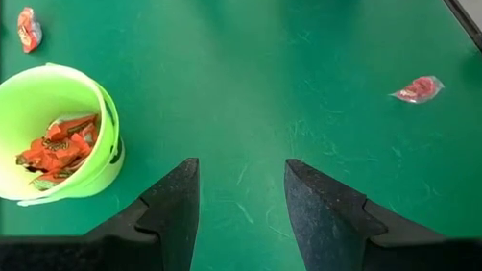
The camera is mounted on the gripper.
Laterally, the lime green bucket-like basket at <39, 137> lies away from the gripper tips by 0.24 metres left.
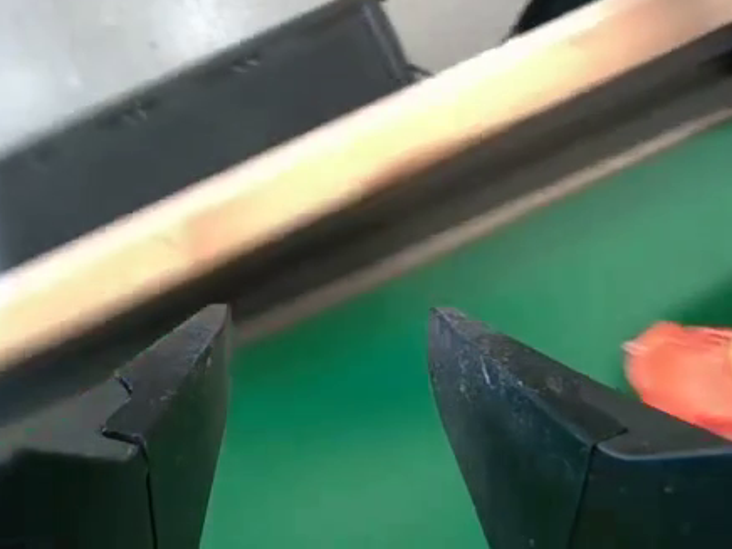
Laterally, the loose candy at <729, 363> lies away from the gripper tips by 0.10 metres right.
